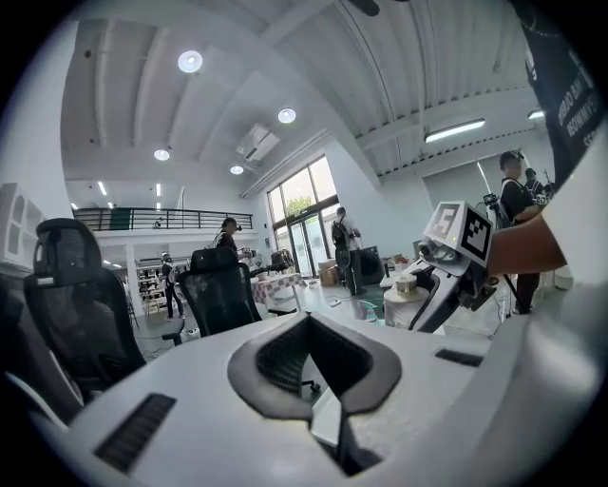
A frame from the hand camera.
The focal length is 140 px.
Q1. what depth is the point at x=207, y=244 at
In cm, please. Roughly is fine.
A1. 538 cm

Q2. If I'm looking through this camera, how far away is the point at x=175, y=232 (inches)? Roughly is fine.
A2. 168 in

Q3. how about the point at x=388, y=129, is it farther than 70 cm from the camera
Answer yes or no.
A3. yes

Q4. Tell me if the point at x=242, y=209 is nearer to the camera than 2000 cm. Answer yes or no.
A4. yes

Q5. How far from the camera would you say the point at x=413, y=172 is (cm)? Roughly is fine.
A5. 314 cm

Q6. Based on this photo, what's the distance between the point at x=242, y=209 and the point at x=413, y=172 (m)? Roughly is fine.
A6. 7.13 m

